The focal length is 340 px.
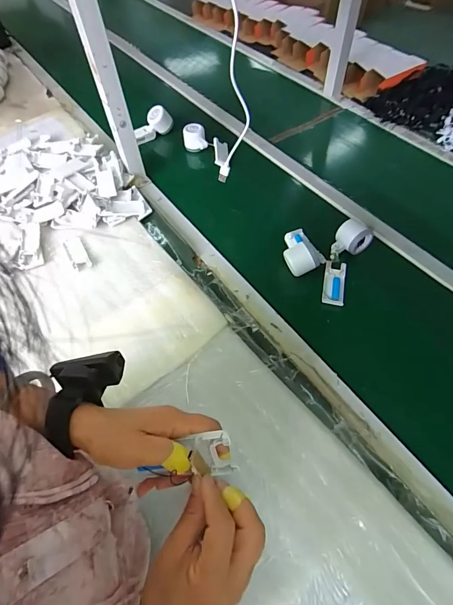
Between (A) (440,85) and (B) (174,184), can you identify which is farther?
(A) (440,85)

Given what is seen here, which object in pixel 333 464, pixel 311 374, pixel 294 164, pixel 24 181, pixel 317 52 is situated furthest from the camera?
pixel 317 52

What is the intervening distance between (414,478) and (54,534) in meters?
0.464

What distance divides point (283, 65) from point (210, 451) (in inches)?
54.16

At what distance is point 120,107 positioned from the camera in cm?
71.7

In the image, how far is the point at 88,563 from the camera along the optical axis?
9.74 inches

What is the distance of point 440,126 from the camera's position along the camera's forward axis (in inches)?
37.92

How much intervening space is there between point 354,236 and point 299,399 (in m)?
0.354

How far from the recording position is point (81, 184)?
0.801 meters

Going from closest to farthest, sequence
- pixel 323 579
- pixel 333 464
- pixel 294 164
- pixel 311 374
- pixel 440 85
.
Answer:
pixel 323 579 < pixel 333 464 < pixel 311 374 < pixel 294 164 < pixel 440 85

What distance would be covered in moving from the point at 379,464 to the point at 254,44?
5.051ft

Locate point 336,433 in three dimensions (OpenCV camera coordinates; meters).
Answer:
(0.167, 0.198, 0.513)

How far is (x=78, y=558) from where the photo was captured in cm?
24.4

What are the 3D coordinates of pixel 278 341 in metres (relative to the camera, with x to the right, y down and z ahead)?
(0.093, 0.070, 0.610)

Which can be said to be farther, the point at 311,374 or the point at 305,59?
the point at 305,59

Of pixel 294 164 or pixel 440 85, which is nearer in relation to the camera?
pixel 294 164

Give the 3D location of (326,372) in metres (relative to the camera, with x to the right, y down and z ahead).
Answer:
(0.168, 0.118, 0.572)

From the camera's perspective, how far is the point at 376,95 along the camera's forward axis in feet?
3.445

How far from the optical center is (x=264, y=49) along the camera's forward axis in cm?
133.8

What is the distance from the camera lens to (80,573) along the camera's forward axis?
0.783 ft

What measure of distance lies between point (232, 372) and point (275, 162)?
0.599 metres

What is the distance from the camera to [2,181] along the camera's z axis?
82.3cm

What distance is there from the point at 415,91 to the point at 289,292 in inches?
33.56
